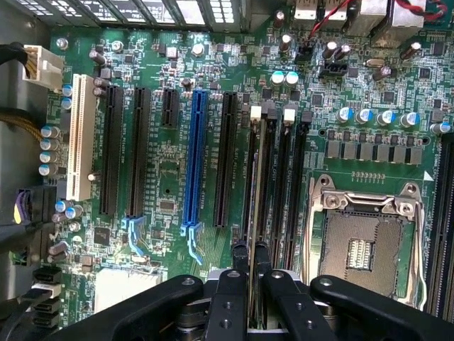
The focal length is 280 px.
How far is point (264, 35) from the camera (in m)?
0.188
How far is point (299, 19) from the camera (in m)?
0.171
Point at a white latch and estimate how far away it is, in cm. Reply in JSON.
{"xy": [255, 111], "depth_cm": 17.3}
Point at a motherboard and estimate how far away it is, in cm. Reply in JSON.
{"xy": [170, 177], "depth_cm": 19.8}
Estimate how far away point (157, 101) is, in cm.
19.7
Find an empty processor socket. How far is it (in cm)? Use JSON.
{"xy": [362, 241], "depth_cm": 18.5}
